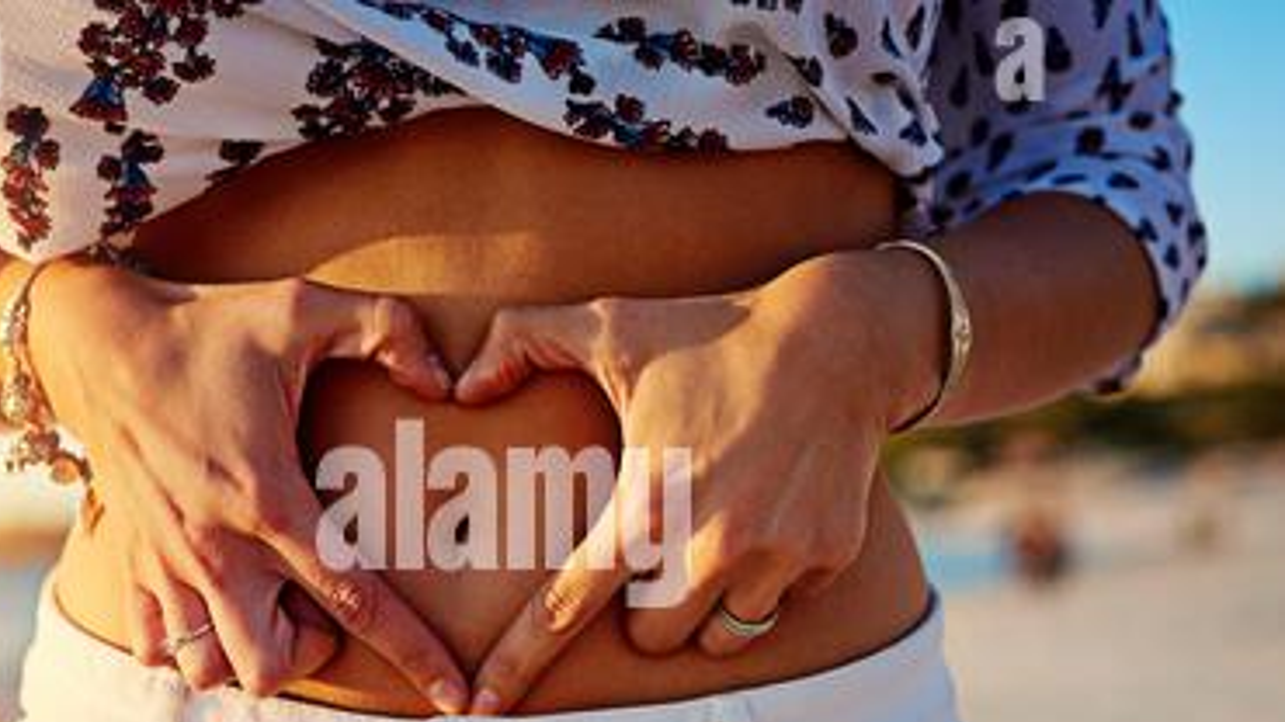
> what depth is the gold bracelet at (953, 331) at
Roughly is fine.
94cm.
